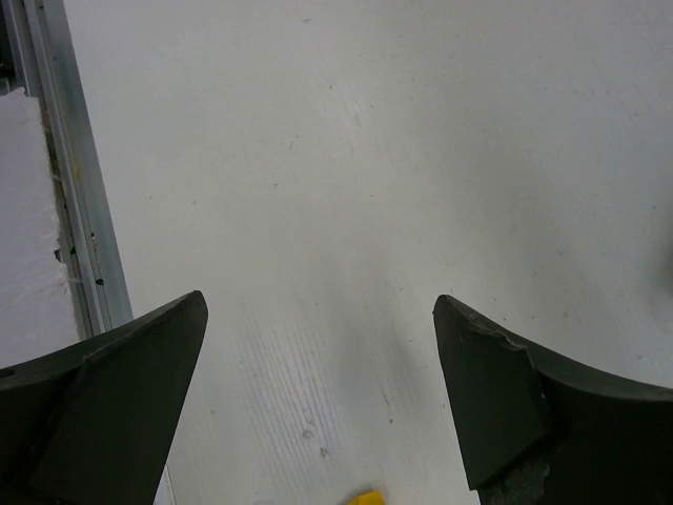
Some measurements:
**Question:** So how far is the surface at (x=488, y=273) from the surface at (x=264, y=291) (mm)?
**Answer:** 155 mm

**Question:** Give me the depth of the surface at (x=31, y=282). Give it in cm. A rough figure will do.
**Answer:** 32 cm

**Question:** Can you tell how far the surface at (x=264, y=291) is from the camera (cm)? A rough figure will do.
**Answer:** 30 cm

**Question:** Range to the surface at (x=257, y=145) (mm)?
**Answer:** 321 mm

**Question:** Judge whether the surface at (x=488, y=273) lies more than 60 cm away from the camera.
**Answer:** no

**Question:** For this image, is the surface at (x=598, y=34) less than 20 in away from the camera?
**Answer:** yes

